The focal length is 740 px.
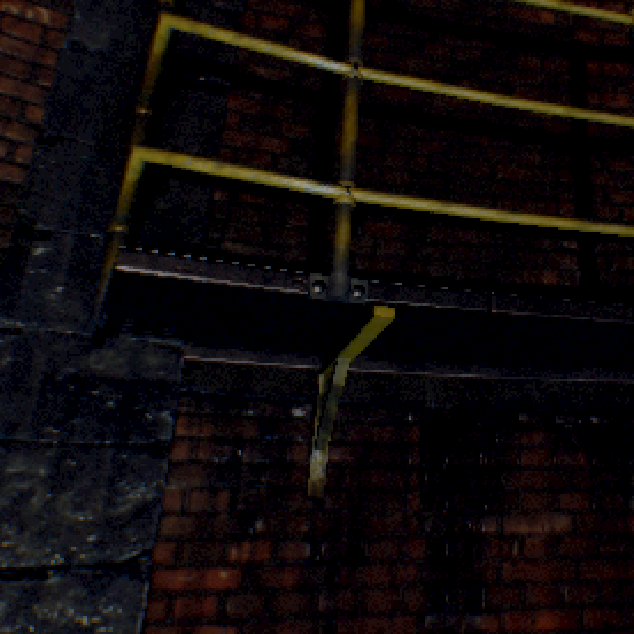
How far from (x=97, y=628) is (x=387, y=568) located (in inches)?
42.3

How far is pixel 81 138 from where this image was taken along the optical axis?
3.13 m

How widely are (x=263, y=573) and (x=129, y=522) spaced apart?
22.9 inches

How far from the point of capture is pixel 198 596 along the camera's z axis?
10.2 ft

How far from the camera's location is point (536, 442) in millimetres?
3424

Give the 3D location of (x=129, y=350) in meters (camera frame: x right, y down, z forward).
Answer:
(-0.67, 0.09, 3.05)

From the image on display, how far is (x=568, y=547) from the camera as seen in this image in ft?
10.9

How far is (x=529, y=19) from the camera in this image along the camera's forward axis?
3.74 meters

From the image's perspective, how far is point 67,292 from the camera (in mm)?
3029

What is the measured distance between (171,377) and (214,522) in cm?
60

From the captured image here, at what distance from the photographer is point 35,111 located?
326 centimetres

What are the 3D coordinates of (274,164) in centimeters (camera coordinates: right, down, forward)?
(-18, -74, 352)

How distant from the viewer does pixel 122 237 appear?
8.76 feet

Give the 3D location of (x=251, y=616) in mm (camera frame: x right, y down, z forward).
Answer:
(-200, 1097, 3141)

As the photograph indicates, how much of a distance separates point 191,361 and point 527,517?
160 cm

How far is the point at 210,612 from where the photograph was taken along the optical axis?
311 centimetres
